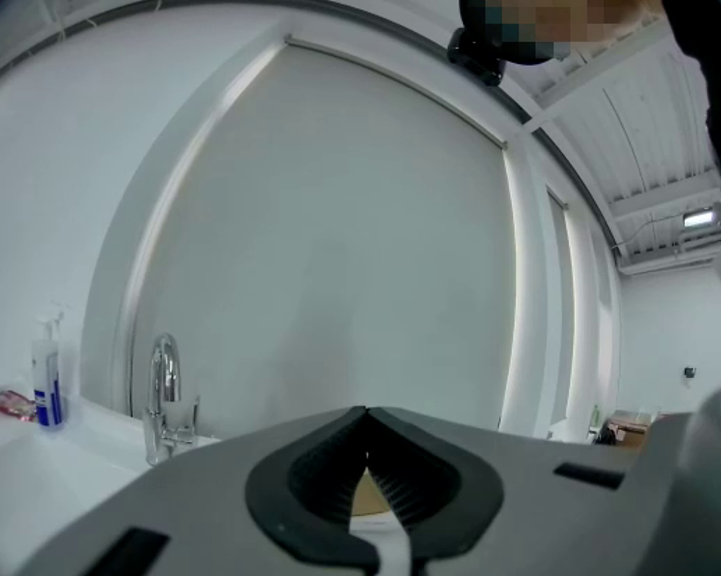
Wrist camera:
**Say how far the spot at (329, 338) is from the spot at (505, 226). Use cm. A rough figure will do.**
109 centimetres

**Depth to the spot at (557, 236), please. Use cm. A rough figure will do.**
124 centimetres

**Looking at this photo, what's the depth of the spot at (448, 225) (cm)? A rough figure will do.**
84 centimetres

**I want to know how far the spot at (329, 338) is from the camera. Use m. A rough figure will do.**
0.61 metres

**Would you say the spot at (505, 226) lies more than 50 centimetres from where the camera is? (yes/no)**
Yes

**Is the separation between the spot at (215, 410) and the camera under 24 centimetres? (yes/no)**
No

